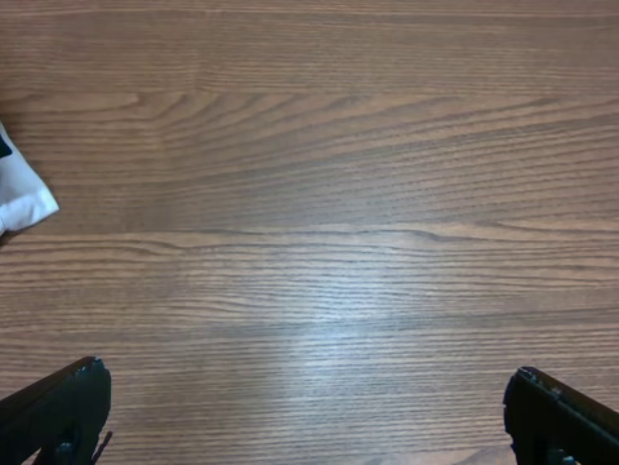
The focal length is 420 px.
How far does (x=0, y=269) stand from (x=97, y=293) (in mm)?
70

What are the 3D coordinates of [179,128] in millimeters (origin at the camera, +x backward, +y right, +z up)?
(-340, -105, 84)

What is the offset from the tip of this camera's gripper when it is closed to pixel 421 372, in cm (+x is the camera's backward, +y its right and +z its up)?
(-19.9, 7.9, -6.5)

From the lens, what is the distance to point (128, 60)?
35.7 centimetres

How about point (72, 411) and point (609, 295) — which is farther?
point (609, 295)

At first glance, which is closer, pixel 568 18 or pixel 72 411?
pixel 72 411

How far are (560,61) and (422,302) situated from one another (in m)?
0.282

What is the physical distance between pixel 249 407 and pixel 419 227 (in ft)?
0.597

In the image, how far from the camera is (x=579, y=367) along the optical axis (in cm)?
30.5

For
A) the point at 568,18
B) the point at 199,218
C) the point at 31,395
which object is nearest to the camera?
the point at 31,395

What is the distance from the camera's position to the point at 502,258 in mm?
328

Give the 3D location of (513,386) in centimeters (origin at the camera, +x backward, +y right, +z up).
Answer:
(-9.3, 4.6, -3.5)

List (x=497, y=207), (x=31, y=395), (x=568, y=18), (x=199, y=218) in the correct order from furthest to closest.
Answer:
(x=568, y=18) > (x=497, y=207) > (x=199, y=218) > (x=31, y=395)

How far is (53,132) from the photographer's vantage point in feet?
1.081

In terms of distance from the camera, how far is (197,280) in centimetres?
30.2

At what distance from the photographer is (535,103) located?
37.9 cm

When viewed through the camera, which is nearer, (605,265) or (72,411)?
(72,411)

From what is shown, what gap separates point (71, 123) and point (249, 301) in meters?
0.204

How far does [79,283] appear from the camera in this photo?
0.294 meters

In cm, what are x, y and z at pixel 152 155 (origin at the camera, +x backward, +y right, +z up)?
(-33.0, -12.4, 6.1)

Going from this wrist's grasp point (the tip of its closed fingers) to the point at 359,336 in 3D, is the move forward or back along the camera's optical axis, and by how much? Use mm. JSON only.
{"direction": "forward", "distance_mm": 204}

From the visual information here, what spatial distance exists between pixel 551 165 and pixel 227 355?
1.015ft

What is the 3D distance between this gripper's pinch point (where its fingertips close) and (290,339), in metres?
0.204

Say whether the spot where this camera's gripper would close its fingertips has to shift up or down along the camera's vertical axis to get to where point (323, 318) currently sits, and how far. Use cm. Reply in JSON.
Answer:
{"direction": "down", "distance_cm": 2.8}

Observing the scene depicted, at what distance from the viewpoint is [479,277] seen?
32.1cm

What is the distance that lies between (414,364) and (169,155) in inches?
9.60

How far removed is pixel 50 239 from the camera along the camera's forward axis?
30.2cm
